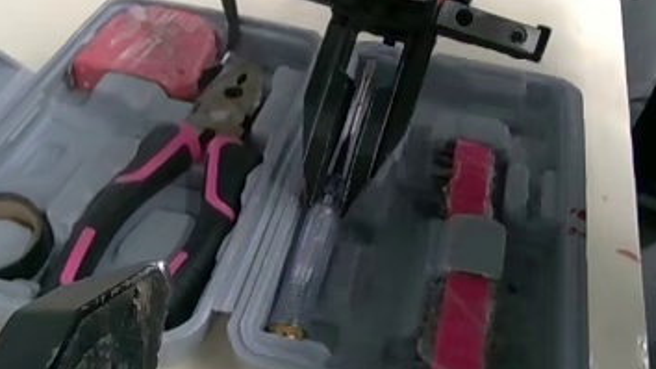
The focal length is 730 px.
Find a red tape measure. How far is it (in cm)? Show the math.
Position in the image: (143, 56)
Edges: (86, 44), (219, 56)
Size in the image = √((219 - 86)² + (56 - 44)²) = 134 px
Actual size ≈ 6.2 cm
Distance from the camera = focal length × actual size / size in the image = 730 × 6.2 / 134 = 33.8 cm
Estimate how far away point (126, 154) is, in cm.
29.8
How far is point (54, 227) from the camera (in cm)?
26.7
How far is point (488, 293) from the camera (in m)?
0.26
